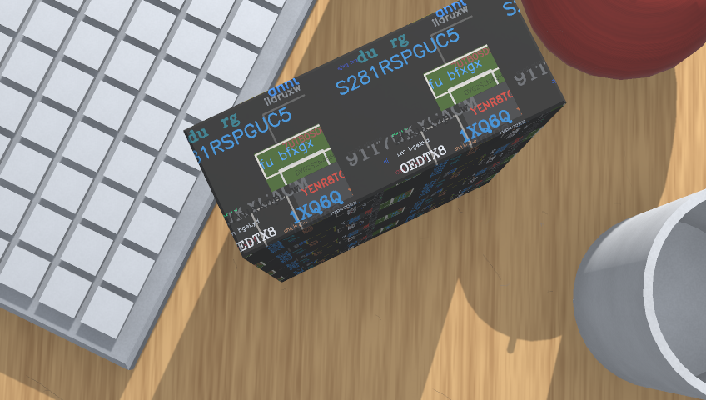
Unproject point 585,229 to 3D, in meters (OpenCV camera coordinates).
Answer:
(0.099, 0.013, 0.468)

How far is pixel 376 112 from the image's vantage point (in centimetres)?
29.8

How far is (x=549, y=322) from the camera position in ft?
1.519

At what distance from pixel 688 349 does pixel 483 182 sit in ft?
0.362

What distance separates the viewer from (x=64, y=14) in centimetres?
46.0

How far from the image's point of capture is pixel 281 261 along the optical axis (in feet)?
1.188

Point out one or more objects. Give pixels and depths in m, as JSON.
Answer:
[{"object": "box", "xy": [376, 135], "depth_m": 0.297}]

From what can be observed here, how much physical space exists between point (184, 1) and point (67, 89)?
6.1 centimetres

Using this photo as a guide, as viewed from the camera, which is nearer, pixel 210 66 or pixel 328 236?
pixel 328 236

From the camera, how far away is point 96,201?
451 mm

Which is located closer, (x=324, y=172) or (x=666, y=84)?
(x=324, y=172)

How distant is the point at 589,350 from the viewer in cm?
46.1

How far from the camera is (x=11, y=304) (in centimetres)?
44.9

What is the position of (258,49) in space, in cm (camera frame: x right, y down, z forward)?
(-4.0, -6.3, 46.2)

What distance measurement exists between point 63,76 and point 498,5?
0.731 feet

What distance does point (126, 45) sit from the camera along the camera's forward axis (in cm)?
45.8

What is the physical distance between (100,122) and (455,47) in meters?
0.204

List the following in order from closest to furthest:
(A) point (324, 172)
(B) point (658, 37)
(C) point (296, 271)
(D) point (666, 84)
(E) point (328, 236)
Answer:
(A) point (324, 172) < (E) point (328, 236) < (B) point (658, 37) < (C) point (296, 271) < (D) point (666, 84)
